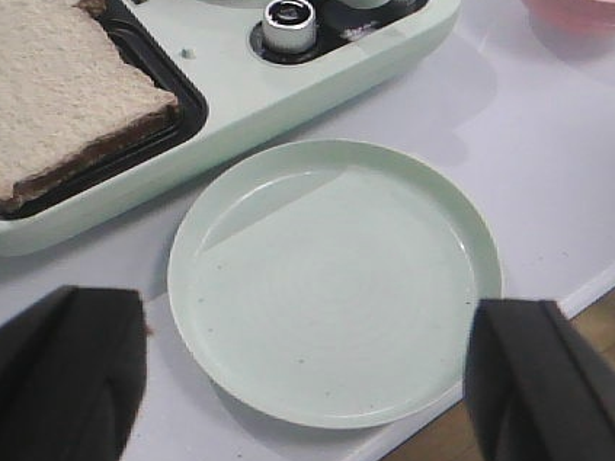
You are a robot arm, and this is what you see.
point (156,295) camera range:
16.1 inches
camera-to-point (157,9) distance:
18.2 inches
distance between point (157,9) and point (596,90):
12.3 inches
